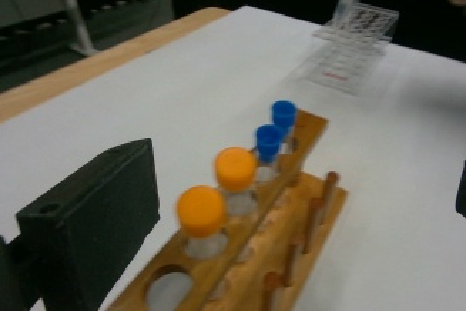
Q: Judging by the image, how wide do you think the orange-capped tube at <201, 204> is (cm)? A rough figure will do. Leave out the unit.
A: 2
